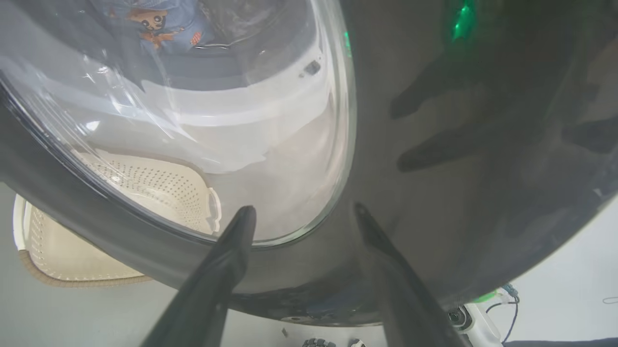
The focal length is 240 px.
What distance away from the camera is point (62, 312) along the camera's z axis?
390mm

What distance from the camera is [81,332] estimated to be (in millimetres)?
395

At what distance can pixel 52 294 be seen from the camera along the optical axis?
40.1 centimetres

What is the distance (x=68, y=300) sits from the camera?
410 millimetres
